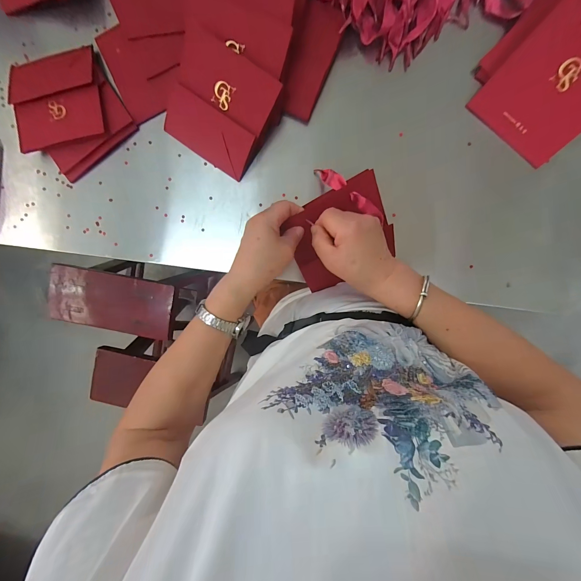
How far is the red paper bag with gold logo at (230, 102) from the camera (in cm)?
38.8
